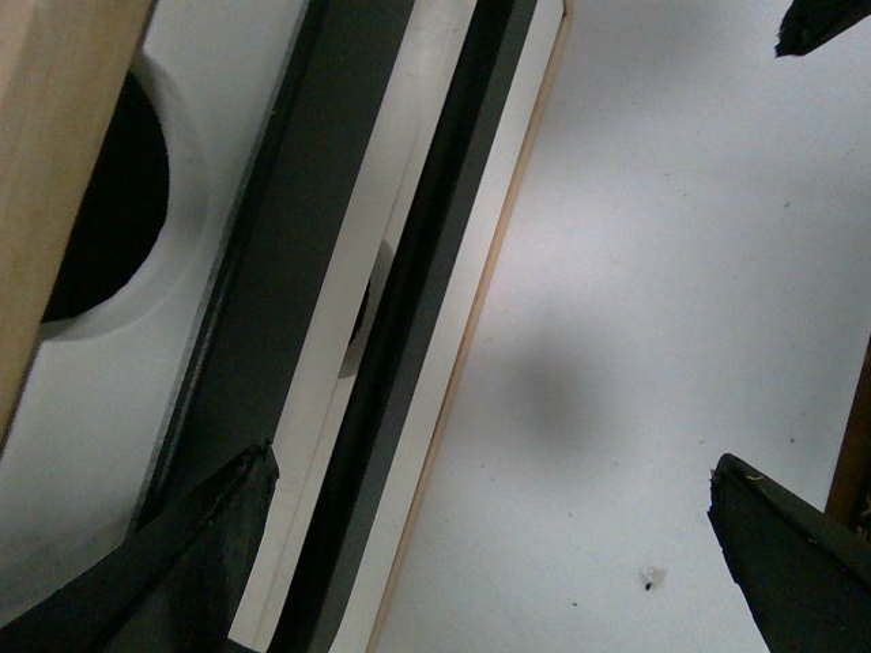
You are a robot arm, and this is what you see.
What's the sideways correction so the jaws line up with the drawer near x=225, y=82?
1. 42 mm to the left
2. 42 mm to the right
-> 1. 42 mm to the left
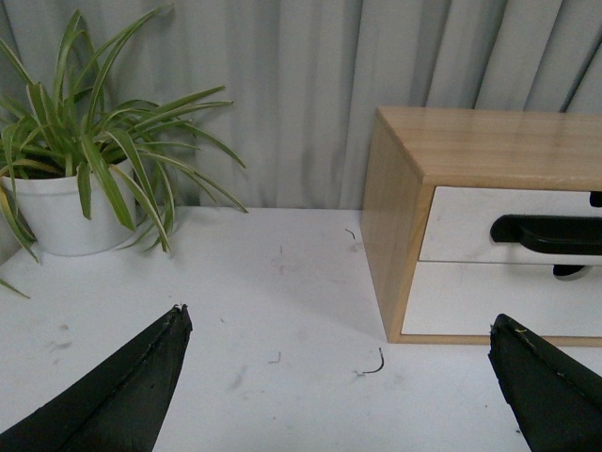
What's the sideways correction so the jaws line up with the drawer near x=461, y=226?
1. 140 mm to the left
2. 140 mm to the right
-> 2. 140 mm to the right
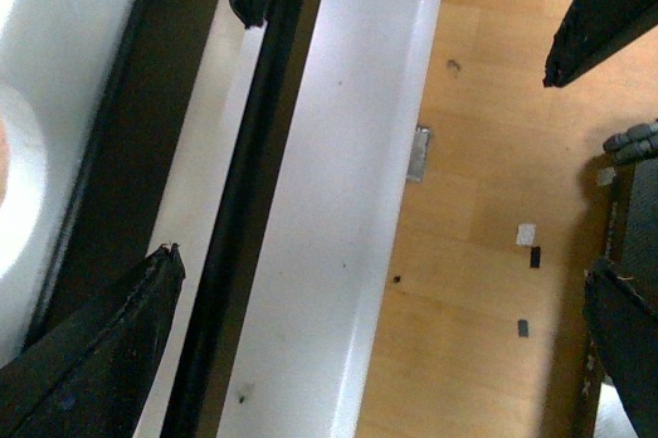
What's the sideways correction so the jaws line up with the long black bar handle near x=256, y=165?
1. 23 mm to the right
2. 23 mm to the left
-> 2. 23 mm to the left
